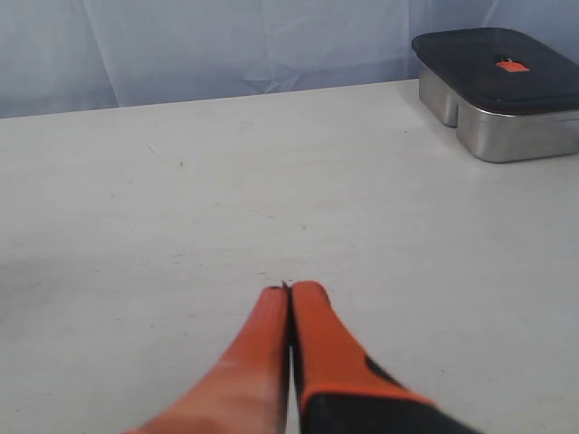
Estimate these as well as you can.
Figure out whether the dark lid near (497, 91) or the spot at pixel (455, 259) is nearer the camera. spot at pixel (455, 259)
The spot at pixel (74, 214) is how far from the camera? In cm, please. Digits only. 43.2
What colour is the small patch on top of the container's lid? The small patch is orange-red.
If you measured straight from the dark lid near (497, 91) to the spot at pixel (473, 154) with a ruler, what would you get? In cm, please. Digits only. 6.9
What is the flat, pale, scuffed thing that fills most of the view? It is a tabletop.
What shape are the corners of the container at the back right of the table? Rounded.
